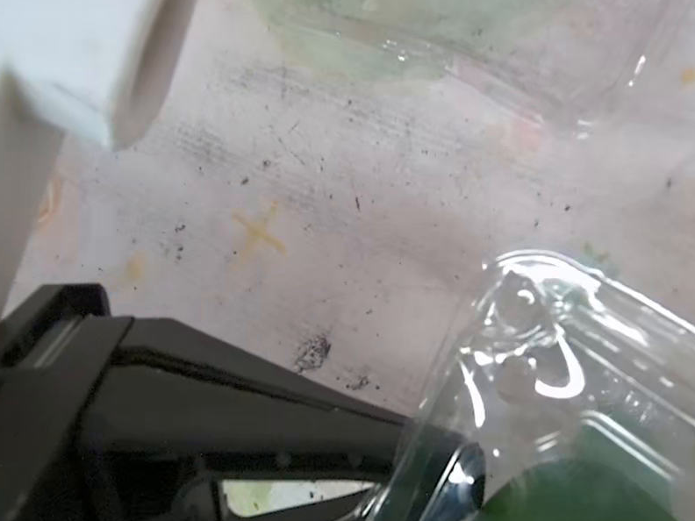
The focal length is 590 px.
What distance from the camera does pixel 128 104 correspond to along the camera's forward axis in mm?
97

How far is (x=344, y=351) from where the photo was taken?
22.5cm

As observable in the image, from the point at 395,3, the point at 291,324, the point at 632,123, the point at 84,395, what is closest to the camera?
the point at 84,395

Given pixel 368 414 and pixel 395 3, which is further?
pixel 395 3

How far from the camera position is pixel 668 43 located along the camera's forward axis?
20.3 centimetres

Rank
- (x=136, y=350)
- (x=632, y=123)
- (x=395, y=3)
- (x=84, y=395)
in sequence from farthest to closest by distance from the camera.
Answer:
(x=395, y=3) > (x=632, y=123) > (x=136, y=350) > (x=84, y=395)

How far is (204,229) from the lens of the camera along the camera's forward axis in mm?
275

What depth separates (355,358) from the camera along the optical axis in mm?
222

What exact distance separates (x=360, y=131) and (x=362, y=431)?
14.9cm

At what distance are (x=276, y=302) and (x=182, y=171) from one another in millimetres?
81

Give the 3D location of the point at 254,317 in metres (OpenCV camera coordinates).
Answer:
(-0.034, 0.023, 0.248)

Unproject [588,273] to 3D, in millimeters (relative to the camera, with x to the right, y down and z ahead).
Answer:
(83, 4, 191)

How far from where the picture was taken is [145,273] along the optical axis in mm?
282

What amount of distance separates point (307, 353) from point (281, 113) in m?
0.102

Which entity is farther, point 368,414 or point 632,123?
point 632,123

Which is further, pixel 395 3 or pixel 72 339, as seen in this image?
pixel 395 3

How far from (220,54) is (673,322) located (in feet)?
0.756

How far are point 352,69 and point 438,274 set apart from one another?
9.7 centimetres

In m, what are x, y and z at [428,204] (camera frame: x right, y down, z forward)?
(0.033, -0.019, 0.228)

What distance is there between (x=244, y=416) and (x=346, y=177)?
0.144m

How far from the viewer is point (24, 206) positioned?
115 millimetres

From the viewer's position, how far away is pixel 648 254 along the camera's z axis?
0.183 metres

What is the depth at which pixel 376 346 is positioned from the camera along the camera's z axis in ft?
0.721
